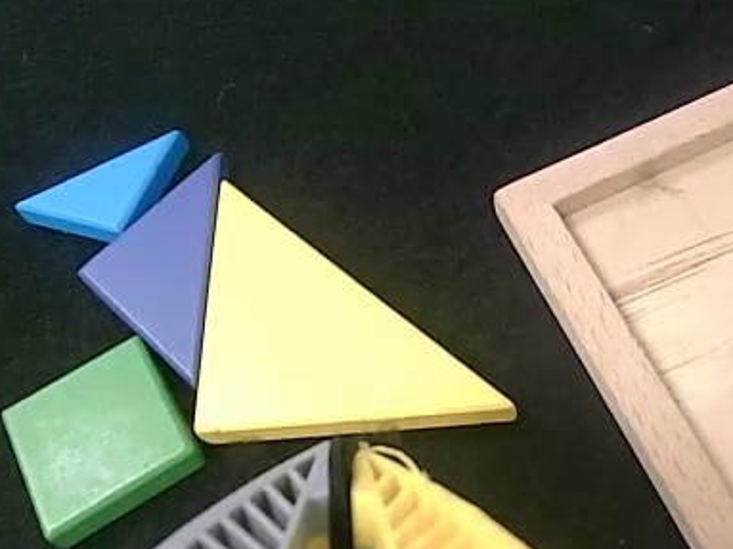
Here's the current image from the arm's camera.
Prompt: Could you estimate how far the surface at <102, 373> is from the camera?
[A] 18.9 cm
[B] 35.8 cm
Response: [A] 18.9 cm

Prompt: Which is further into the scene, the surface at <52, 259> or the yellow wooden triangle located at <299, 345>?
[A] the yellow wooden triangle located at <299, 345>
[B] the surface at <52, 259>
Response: [B] the surface at <52, 259>

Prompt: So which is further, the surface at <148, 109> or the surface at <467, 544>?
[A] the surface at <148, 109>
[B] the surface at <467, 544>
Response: [A] the surface at <148, 109>

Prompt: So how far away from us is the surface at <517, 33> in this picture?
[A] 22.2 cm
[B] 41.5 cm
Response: [A] 22.2 cm

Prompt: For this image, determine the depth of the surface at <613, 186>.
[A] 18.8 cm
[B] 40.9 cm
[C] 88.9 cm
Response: [A] 18.8 cm

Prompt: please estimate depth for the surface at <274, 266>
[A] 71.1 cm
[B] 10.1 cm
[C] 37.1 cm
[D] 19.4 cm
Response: [D] 19.4 cm

